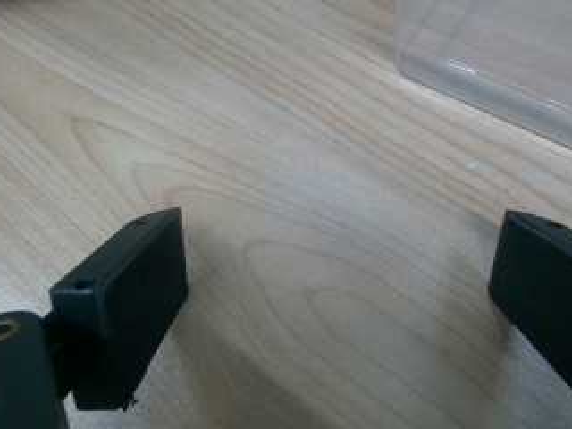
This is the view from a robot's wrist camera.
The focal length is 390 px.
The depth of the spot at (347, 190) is 12 centimeters.
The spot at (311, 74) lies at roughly 14 centimeters from the camera.
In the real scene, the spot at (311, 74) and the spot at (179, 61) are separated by 5 centimeters, point to point.
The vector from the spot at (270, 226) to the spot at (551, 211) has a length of 9 centimeters.
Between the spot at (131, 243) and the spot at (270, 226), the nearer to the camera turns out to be the spot at (131, 243).
